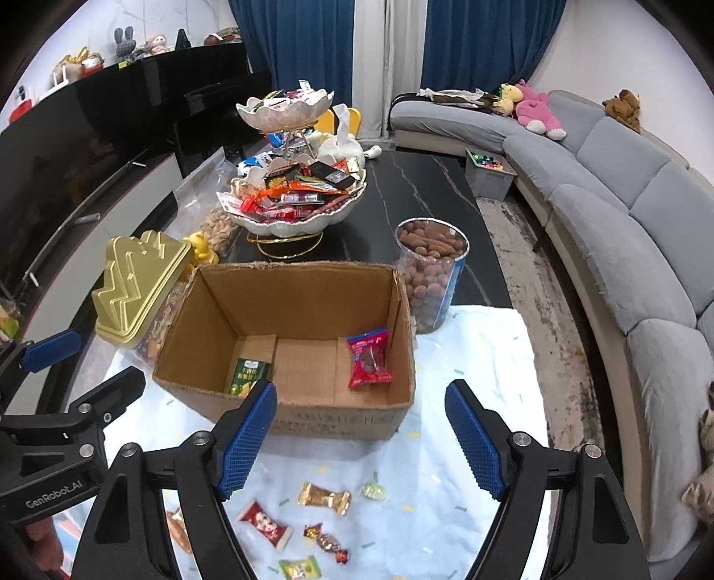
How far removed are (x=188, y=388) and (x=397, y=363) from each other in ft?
0.66

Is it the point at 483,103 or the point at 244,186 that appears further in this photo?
the point at 483,103

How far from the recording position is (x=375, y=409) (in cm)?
19.1

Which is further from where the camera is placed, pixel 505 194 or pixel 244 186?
pixel 505 194

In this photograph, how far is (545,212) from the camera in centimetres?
102.3

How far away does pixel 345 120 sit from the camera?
23.46 inches

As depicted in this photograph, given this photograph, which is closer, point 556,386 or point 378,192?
point 378,192

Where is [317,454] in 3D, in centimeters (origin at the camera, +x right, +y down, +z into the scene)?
(-5.3, 17.9, 29.8)

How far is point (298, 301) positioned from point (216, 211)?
17.57 inches

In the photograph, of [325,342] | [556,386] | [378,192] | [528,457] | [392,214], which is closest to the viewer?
[528,457]

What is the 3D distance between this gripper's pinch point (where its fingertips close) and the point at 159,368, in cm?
20.4

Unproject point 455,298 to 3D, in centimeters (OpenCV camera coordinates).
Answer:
(16.2, -1.5, 45.7)

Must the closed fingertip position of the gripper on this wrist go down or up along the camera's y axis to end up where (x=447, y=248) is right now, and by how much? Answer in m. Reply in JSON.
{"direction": "up", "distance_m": 0.117}

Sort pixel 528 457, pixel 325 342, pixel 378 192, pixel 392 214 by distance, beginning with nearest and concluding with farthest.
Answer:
1. pixel 528 457
2. pixel 325 342
3. pixel 392 214
4. pixel 378 192

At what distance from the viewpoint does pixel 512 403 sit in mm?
331

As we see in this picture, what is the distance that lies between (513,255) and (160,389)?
4.451 feet

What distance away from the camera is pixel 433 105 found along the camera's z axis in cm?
143.5

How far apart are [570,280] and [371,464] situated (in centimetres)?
125.1

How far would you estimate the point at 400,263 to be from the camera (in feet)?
1.10

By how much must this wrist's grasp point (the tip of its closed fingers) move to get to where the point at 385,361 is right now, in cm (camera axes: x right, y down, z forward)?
(2.9, 3.1, 20.8)

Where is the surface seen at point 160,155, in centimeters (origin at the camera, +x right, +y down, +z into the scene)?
(-124.6, -94.7, 117.3)

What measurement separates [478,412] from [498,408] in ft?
0.98

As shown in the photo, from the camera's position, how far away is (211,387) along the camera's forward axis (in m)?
0.30

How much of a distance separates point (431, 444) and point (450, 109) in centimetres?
191.3

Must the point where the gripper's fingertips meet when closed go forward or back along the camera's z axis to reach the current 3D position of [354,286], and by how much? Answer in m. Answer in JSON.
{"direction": "forward", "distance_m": 0.172}

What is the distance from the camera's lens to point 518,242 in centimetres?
120.5

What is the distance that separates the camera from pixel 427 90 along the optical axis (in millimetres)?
1497
